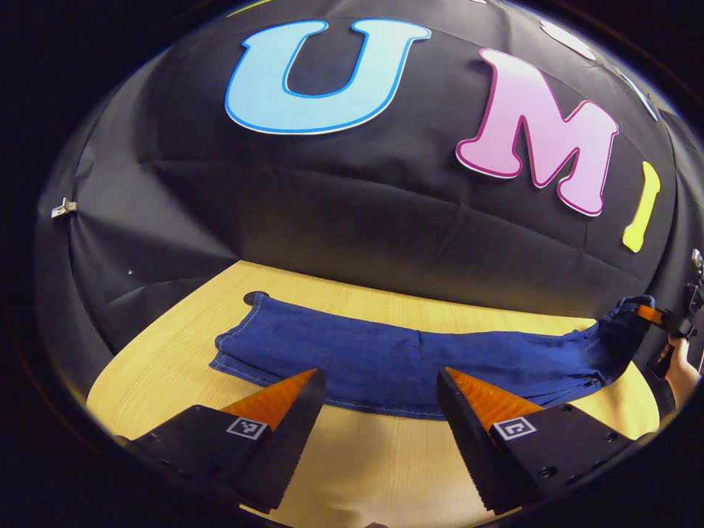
Operator: Pixel x=272, y=419 is it farther from camera than pixel x=406, y=394? (yes/no)
Robot: no
Operator: What's the front-to-back distance from pixel x=569, y=180 to pixel x=372, y=272, relative to the camera? Reply in plain English.
Robot: The range offset of pixel x=372, y=272 beyond pixel x=569, y=180 is 23.9 centimetres.
Operator: Kindly provide the distance between pixel x=569, y=180 and pixel x=272, y=419. Reply in plain English.
Robot: Straight-line distance, pixel x=569, y=180 to pixel x=272, y=419: 51.0 centimetres.
Operator: how far away is pixel x=336, y=180 from the camera in this shot
Reply in plain English.
Robot: Seen from the camera, pixel x=336, y=180 lies at a depth of 35.6 centimetres.
Operator: Quick one: depth of pixel x=483, y=126? Reply in plain English.
Robot: The camera's distance to pixel x=483, y=126 comes out to 25.2 centimetres.
Operator: Along the viewing direction, how far away is pixel x=383, y=158? Reply in plain English.
Robot: Pixel x=383, y=158 lies at roughly 31.7 centimetres from the camera.
Operator: What is the direct line distance between pixel x=383, y=158 and pixel x=483, y=126? Reply in plain English.
Robot: Measured in 3D, the distance from pixel x=383, y=158 to pixel x=483, y=126 is 16.6 centimetres.
